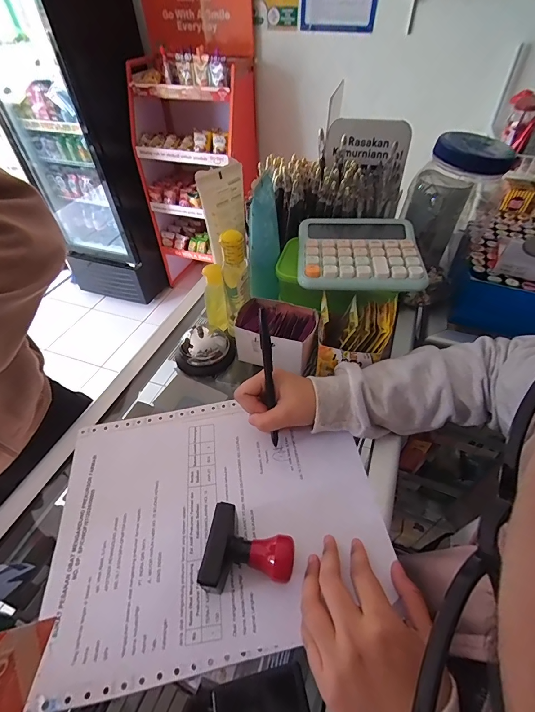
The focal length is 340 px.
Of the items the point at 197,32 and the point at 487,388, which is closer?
the point at 487,388

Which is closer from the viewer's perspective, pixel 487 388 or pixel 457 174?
pixel 487 388

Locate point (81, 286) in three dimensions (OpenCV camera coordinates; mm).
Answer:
(-1203, -448, 2201)

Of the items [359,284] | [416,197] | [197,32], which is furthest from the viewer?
[197,32]

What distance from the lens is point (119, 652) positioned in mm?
262

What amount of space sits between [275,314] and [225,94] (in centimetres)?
157.2

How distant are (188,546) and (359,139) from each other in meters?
0.537

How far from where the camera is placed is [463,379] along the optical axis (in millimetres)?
371

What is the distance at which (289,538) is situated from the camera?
0.963 ft

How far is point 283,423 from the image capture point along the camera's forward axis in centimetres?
35.0

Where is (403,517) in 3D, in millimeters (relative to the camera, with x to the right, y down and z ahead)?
(400, 477, 1003)

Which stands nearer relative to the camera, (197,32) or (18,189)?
(18,189)

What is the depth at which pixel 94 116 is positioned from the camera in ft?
5.150

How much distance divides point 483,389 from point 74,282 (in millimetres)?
2543

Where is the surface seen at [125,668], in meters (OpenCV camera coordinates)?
(-0.107, 0.235, 0.256)

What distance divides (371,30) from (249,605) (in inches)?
82.72

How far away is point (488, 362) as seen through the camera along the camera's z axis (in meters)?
0.364

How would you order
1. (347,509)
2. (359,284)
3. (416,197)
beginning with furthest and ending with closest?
1. (416,197)
2. (359,284)
3. (347,509)

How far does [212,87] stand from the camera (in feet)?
5.073

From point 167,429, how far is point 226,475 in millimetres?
92

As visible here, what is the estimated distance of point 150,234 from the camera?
202.2cm

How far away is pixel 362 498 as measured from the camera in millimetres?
339

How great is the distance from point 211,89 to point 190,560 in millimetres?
1874
